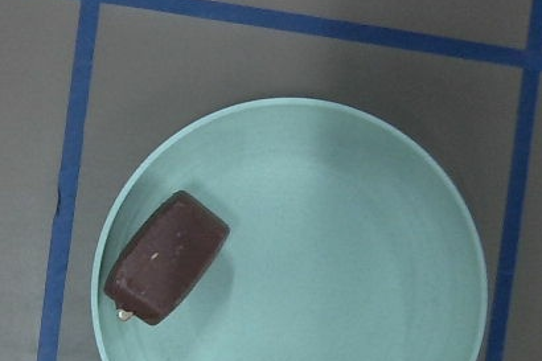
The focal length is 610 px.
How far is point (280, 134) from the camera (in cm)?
31.8
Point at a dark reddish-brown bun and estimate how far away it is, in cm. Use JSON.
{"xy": [163, 255], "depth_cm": 28.4}
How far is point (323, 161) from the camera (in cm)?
32.6
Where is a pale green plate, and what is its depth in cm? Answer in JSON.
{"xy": [339, 360], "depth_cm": 33.2}
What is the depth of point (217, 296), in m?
0.33
